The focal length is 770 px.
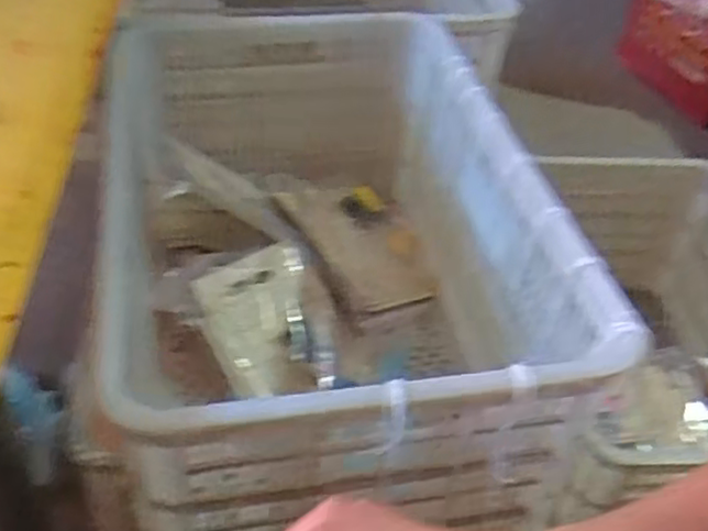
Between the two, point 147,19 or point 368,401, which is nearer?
point 368,401

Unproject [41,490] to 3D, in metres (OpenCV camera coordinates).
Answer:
(-0.454, 0.326, 1.129)

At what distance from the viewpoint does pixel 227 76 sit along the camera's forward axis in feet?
3.38

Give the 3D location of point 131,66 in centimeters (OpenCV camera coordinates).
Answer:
(-28.2, -25.2, 95.8)

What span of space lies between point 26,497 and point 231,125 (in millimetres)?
607

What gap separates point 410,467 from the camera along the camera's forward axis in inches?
25.40

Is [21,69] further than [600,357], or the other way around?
[21,69]

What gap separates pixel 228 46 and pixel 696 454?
86.1 cm

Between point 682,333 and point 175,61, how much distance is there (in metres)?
1.15

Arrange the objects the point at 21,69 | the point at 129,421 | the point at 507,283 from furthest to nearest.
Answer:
the point at 507,283 > the point at 21,69 > the point at 129,421

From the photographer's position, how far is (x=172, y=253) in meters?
1.00

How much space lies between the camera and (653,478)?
944mm

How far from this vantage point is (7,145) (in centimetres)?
60.2

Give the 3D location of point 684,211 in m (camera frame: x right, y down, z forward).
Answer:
(0.605, -0.100, 1.413)

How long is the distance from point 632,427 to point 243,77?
0.74 meters

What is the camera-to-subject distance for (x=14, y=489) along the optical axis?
1104 mm

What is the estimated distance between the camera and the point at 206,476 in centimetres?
59.0

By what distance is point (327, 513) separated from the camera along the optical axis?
0.37 m

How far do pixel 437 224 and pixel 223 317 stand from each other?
331 millimetres

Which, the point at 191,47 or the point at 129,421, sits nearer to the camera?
the point at 129,421

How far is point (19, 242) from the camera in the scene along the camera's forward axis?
53.4 centimetres

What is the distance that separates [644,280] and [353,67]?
31.51 inches

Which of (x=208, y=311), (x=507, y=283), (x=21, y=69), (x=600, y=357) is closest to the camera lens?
(x=600, y=357)
